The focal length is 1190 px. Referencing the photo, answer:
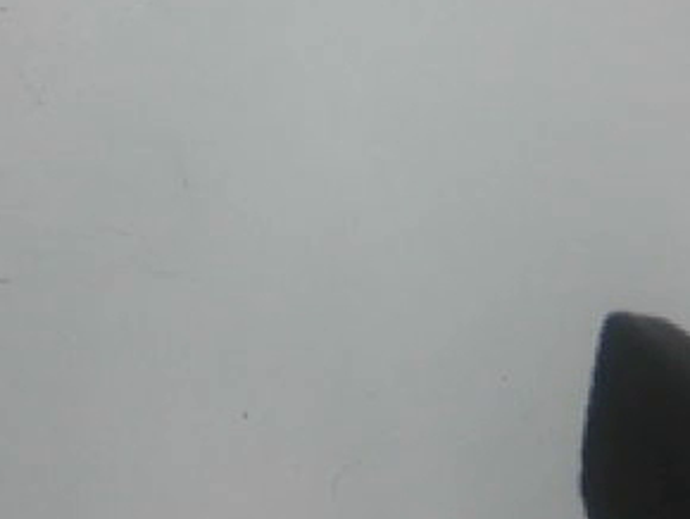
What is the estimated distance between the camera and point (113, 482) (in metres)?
0.369

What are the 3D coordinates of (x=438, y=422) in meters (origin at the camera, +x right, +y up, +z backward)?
(0.029, -0.050, -0.390)

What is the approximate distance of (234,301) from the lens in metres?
0.407

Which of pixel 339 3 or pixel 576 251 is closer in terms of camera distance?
pixel 576 251

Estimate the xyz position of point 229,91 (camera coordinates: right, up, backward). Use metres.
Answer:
(-0.045, 0.065, -0.459)

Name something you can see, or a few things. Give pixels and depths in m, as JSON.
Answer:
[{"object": "table", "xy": [320, 46], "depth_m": 0.477}]

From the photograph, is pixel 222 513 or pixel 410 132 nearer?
pixel 222 513

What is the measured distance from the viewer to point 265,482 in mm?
374

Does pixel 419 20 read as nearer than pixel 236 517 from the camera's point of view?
No

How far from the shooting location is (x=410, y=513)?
14.67 inches

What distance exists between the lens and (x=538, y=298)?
0.420 metres

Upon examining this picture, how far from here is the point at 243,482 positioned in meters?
0.373

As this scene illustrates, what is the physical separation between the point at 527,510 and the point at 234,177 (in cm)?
15.2

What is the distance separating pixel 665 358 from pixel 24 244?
0.332 meters

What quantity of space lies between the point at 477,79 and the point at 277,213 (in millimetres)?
105

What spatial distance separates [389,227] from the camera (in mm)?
430

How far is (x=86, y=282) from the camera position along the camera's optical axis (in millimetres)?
406

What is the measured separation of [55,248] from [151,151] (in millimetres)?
54
